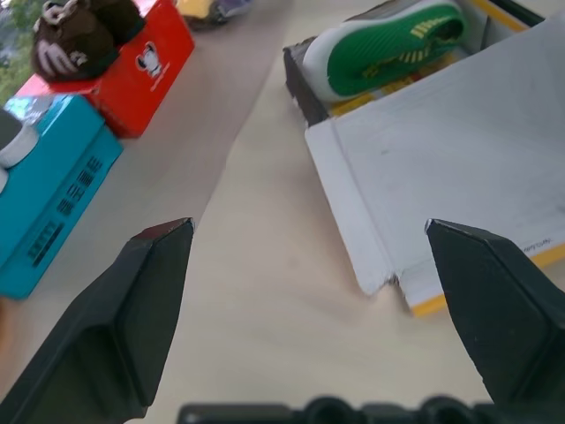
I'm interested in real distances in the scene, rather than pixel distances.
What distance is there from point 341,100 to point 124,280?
28.0cm

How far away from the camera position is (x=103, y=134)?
15.02 inches

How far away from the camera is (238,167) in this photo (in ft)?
1.045

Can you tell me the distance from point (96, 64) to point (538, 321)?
1.366 feet

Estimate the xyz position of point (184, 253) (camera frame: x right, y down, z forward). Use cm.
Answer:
(-2.7, 1.1, 9.5)

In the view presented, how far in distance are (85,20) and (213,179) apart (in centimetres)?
21.5

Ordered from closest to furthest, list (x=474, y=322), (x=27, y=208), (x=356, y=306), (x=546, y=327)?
(x=546, y=327), (x=474, y=322), (x=356, y=306), (x=27, y=208)

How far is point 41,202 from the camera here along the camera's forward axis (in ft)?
1.083

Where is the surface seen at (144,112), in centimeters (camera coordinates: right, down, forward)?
(-16.4, -12.0, 41.4)

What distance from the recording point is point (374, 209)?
0.753 ft

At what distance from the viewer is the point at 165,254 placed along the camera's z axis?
0.080 m

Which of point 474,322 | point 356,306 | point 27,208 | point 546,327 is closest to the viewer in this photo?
point 546,327

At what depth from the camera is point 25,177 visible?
31.6cm

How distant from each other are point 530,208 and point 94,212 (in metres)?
0.380

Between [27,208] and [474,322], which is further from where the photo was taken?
[27,208]

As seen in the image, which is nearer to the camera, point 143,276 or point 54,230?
point 143,276

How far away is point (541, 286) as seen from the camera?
65 mm

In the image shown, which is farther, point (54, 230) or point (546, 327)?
point (54, 230)

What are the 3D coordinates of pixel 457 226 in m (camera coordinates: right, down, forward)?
(0.046, 0.004, 0.090)

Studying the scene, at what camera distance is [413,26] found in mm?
270

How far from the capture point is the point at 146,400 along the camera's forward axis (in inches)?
2.82

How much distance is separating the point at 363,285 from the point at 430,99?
0.451 ft

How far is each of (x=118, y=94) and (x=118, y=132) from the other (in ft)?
0.153
